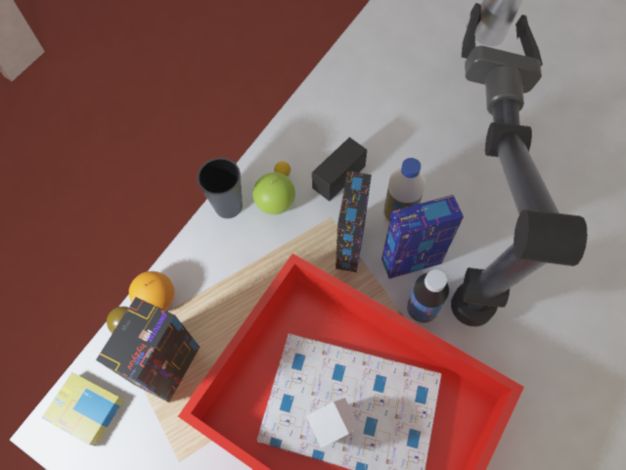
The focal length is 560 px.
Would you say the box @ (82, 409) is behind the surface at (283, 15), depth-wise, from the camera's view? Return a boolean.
false
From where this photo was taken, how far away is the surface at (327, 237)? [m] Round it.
approximately 1.01 m
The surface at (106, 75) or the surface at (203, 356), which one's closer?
the surface at (203, 356)
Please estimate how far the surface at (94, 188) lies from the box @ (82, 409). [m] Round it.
approximately 1.45 m
